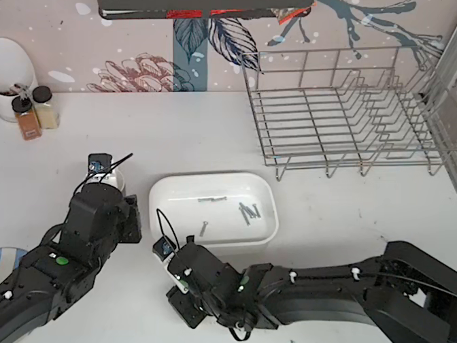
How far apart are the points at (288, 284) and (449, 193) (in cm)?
64.3
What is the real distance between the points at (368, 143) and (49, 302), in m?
0.789
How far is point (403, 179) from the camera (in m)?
1.086
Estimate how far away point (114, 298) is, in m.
0.902
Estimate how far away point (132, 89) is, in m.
1.268
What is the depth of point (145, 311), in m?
0.906
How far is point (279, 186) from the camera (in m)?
1.077
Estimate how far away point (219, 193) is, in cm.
104.1
